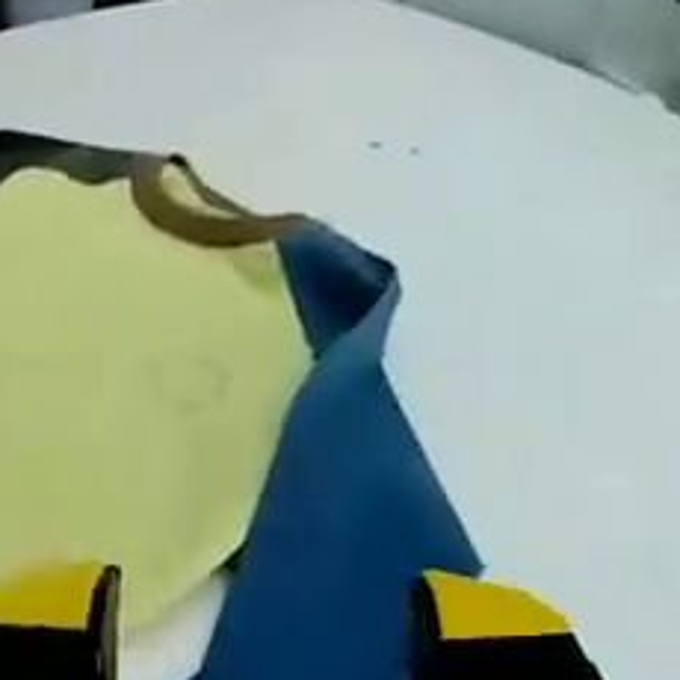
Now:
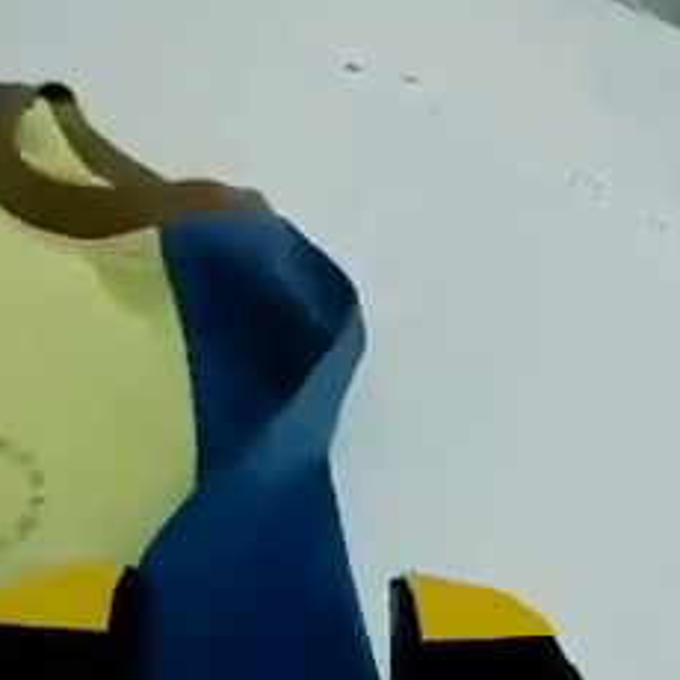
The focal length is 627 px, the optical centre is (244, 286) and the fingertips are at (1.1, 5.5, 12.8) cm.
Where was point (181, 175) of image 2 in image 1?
[273, 212]
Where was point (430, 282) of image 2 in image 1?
[451, 294]
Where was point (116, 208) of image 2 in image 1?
[241, 230]
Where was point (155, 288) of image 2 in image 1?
[275, 278]
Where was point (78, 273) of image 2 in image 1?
[220, 270]
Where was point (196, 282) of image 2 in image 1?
[302, 274]
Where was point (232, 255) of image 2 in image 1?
[325, 257]
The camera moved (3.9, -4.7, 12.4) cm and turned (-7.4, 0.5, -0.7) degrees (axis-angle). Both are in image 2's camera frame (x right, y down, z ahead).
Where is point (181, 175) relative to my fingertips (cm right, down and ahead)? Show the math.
In image 1: (273, 212)
Lens distortion: small
Corrected for the turn = (273, 212) rotated by (7.4, -0.5, 0.7) degrees = (270, 129)
Shift in x = 270 - 181 = 89 px
Pixels from centre = 270 - 244 = 26 px
Depth = (focal length × move right - pixels from centre × move ahead) / shift = (627 × 3.9 - 26 × 12.4) / 89 = (2445.3 - 322.4) / 89 = 2122.9 / 89 = 23.9 cm
Right of the camera = (x - centre x) × depth / focal length = (181 - 244) × 23.9 / 627 = -2.4 cm
Down from the camera = (y - centre y) × depth / focal length = (175 - 286) × 23.9 / 627 = -4.2 cm
From the fingertips = (right, down, depth) - fingertips = (-2.4, -4.2, 23.9) - (1.1, 5.5, 12.8) = (-3.5, -9.7, 11.1) cm
Between the fingers? no
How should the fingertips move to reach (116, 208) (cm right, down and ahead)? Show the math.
In image 1: (241, 230)
Lens distortion: small
Corrected for the turn = (241, 230) rotated by (7.4, -0.5, 0.7) degrees = (237, 147)
Shift in x = 237 - 116 = 121 px
Pixels from centre = 237 - 244 = -7 px
Depth = (focal length × move right - pixels from centre × move ahead) / shift = (627 × 3.9 - (-7) × 12.4) / 121 = (2445.3 - (-86.8)) / 121 = 2532.1 / 121 = 20.9 cm
Right of the camera = (x - centre x) × depth / focal length = (116 - 244) × 20.9 / 627 = -4.3 cm
Down from the camera = (y - centre y) × depth / focal length = (208 - 286) × 20.9 / 627 = -2.6 cm
From the fingertips = (right, down, depth) - fingertips = (-4.3, -2.6, 20.9) - (1.1, 5.5, 12.8) = (-5.4, -8.1, 8.1) cm
Between the fingers? no
